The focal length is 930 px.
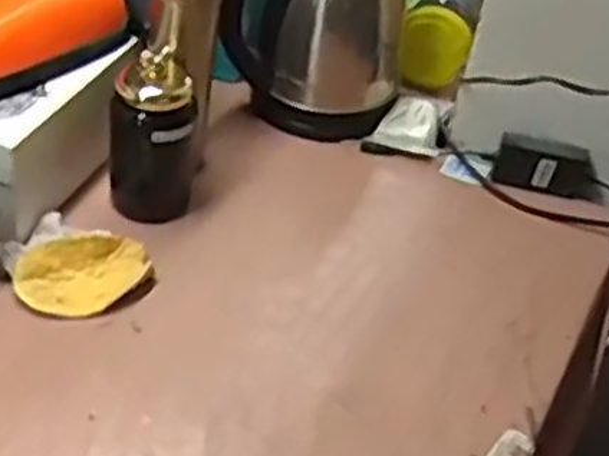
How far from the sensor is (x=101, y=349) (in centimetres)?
74.0

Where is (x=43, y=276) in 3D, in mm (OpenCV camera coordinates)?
(-221, 40, 770)

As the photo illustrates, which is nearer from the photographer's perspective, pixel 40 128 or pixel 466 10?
pixel 40 128

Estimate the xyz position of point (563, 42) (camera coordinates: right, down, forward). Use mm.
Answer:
(223, -161, 862)

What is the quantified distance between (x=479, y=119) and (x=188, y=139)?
1.038ft

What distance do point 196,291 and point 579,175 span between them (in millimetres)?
407

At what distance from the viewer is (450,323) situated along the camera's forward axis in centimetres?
81.9

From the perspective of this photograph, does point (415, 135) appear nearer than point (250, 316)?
No

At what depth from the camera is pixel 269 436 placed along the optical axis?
0.700 m

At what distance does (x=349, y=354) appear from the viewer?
760 mm

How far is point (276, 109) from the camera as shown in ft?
3.294

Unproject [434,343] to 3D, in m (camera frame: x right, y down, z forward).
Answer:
(0.108, 0.098, 0.796)

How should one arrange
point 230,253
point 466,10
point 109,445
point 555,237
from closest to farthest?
point 109,445
point 230,253
point 555,237
point 466,10

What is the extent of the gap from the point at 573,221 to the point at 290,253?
290 mm

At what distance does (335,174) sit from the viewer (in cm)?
95.1

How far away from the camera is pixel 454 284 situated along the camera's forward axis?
2.781ft

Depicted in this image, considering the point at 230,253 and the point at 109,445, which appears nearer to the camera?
the point at 109,445

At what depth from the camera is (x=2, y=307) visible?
2.463 feet

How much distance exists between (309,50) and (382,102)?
9.5 cm

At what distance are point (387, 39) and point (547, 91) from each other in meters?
0.171

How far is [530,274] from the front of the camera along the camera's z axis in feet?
2.861

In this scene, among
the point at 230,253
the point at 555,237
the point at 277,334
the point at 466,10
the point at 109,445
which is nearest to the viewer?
the point at 109,445

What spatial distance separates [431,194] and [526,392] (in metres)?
0.256
